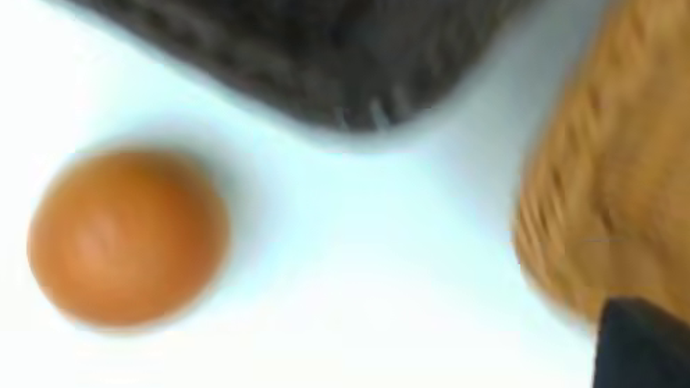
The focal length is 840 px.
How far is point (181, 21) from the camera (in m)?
0.225
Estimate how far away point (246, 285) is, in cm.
31.8
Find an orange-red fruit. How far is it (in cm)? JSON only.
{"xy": [128, 241], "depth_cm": 25.9}
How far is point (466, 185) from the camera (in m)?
0.319
